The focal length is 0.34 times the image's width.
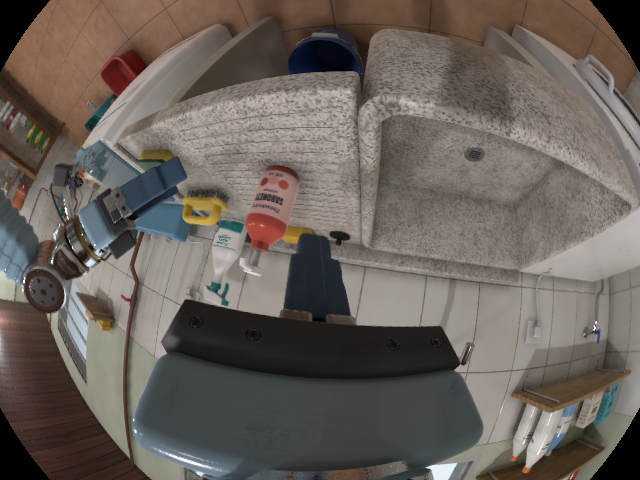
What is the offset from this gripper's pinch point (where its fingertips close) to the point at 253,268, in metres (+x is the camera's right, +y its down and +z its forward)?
(-0.089, 0.033, 0.146)

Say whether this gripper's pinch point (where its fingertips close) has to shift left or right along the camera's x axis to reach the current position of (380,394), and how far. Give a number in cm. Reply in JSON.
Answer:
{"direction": "right", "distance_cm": 2.2}

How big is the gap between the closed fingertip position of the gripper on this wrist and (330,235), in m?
0.440

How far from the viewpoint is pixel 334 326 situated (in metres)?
0.065

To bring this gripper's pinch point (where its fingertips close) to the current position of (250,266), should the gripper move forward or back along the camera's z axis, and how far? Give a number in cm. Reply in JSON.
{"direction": "forward", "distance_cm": 13.4}

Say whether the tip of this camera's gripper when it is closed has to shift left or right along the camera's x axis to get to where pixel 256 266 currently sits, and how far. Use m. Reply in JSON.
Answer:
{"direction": "left", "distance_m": 0.085}

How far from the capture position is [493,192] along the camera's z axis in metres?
0.536

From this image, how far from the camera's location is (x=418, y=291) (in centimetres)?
61.0

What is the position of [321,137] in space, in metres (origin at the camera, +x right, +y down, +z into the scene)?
(0.002, -0.130, 0.255)

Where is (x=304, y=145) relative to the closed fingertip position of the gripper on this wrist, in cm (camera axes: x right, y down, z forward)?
(-1.5, -13.5, 12.0)

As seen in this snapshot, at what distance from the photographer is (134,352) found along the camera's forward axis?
70.5 centimetres

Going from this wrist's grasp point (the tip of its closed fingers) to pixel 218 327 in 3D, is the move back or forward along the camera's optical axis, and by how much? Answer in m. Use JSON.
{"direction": "back", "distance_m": 0.099}

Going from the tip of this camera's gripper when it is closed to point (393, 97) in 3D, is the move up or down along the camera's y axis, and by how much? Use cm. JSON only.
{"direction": "up", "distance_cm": 14.4}

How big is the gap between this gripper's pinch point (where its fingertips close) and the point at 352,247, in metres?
0.499

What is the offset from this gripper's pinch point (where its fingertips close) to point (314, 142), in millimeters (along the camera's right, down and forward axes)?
(-1, -135, 111)

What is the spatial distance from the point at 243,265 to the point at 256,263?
0.164 ft

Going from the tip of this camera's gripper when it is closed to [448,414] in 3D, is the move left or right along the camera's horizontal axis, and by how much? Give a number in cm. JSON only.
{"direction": "right", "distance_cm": 4.1}

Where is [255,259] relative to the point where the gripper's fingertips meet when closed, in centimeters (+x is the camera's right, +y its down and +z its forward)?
(-8.9, 2.1, 15.8)
